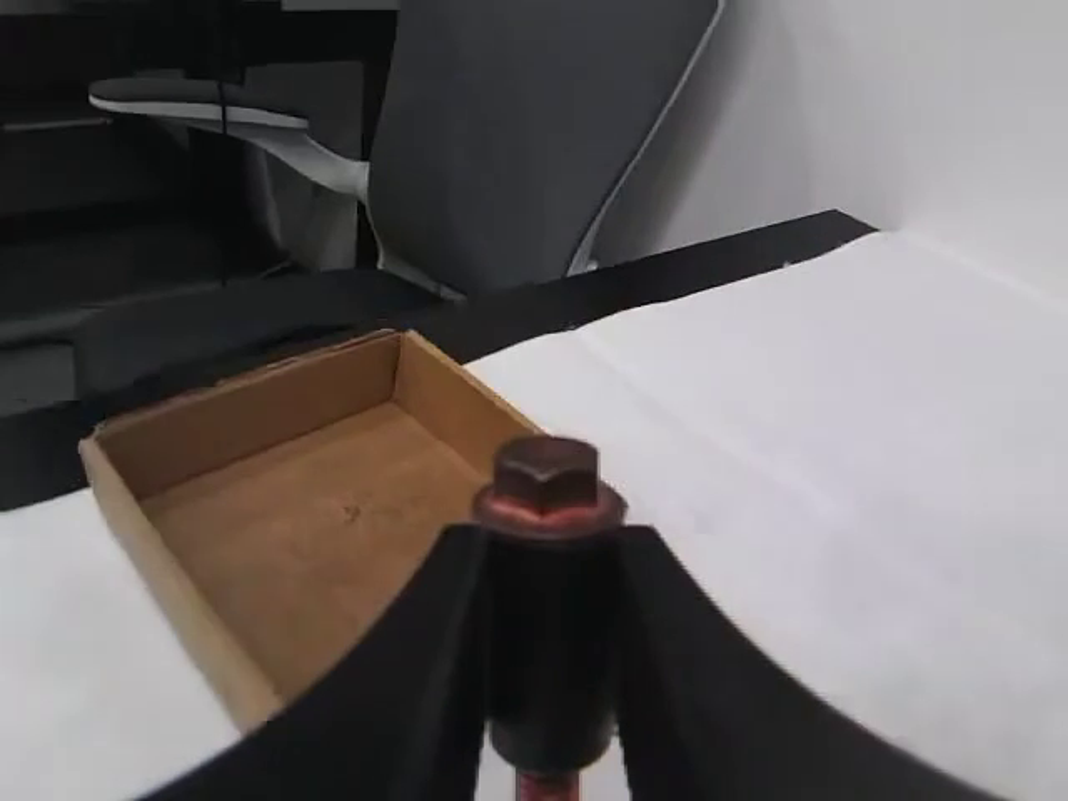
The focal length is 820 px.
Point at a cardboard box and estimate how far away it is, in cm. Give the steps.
Position in the image: (276, 499)
Endpoints: (154, 592), (471, 375)
Size in the image = sqrt((471 - 154)^2 + (592 - 375)^2) = 384 px
Real size ≈ 15.8 cm
Distance from the camera = focal length * real size / size in the image = 820 * 15.8 / 384 = 33.7 cm
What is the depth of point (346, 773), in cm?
6.1
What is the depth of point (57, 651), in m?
0.28
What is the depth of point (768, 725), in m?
0.07
